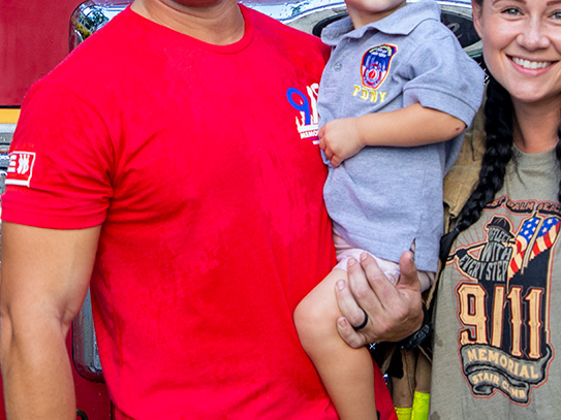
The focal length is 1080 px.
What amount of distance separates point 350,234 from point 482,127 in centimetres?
34

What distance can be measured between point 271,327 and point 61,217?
41cm

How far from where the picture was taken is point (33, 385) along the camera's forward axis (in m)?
1.83

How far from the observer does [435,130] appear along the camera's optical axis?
200 centimetres

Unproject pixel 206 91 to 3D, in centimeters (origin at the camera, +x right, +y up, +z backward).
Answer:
(-13, 21, -190)

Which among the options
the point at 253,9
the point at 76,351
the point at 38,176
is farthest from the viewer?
the point at 76,351

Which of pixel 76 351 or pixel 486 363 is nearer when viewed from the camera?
pixel 486 363

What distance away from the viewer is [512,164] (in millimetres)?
2004

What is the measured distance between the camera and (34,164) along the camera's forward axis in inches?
70.4

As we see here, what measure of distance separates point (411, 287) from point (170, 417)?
475mm

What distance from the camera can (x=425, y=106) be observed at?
200 cm

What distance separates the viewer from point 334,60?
217 centimetres

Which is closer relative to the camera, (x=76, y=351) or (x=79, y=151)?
(x=79, y=151)

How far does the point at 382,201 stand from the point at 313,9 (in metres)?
0.77

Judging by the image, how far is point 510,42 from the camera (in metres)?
1.88

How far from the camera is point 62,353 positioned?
1852 millimetres

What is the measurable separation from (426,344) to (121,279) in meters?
0.58

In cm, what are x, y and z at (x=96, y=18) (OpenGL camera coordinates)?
(-45, 47, -273)

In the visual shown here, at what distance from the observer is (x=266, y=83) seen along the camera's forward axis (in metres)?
1.99

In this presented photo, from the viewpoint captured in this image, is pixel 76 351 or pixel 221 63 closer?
pixel 221 63

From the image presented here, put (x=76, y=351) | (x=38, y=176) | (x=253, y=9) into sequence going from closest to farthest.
1. (x=38, y=176)
2. (x=253, y=9)
3. (x=76, y=351)

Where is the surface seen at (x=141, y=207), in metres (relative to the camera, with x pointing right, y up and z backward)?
(-0.23, 0.00, -1.86)

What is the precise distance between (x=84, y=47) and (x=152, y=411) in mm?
634
